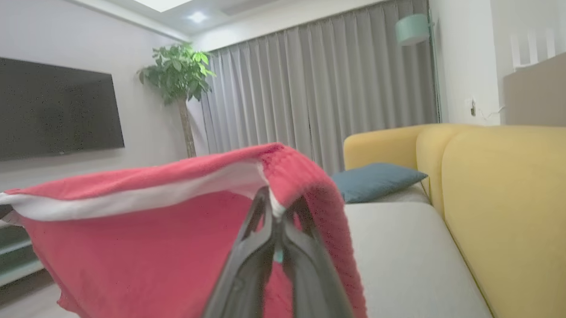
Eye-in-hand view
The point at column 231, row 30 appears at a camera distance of three hundred ninety-five centimetres.
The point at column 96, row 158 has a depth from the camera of two hundred sixty-six centimetres.
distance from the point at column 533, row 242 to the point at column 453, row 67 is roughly two hundred thirty-four centimetres
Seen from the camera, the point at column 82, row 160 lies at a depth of two hundred fifty-three centimetres.
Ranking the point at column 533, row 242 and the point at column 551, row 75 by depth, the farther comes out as the point at column 551, row 75.
